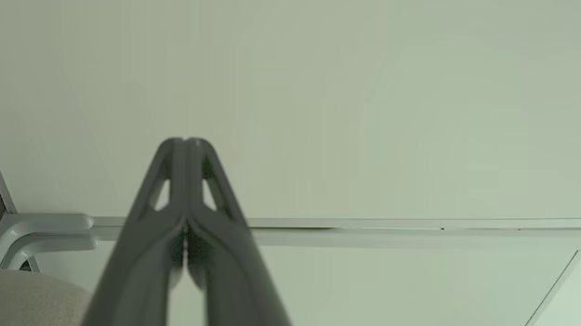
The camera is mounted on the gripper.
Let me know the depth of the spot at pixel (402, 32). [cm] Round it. I'd say 69 centimeters.
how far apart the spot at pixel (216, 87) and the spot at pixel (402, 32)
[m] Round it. Approximately 0.28 meters.
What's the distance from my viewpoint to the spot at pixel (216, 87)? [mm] Around 710 millimeters.
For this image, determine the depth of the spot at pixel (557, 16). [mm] It's 704 millimeters away.
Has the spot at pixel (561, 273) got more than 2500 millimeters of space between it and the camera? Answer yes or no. no
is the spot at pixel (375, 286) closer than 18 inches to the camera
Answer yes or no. no
